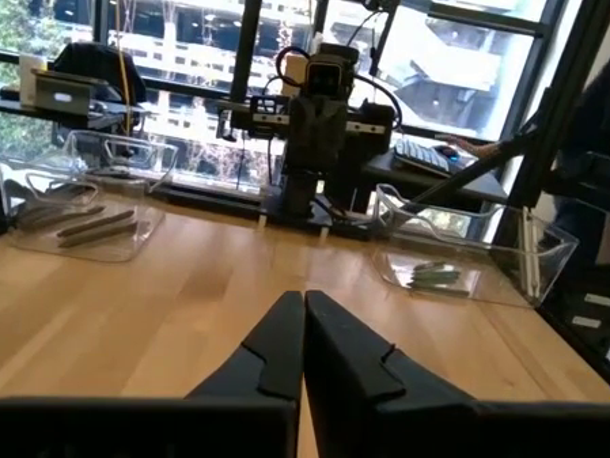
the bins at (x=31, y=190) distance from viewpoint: 527 millimetres
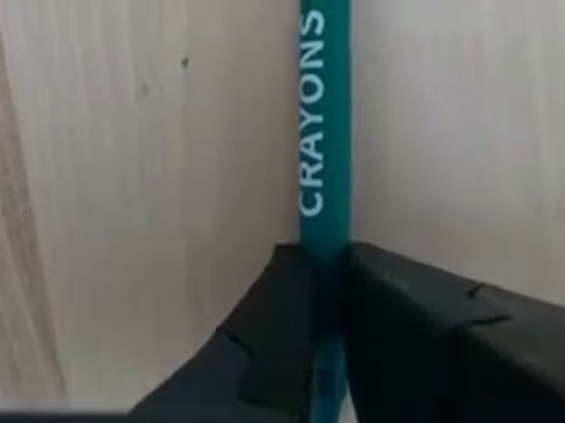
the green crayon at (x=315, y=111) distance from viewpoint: 96 millimetres
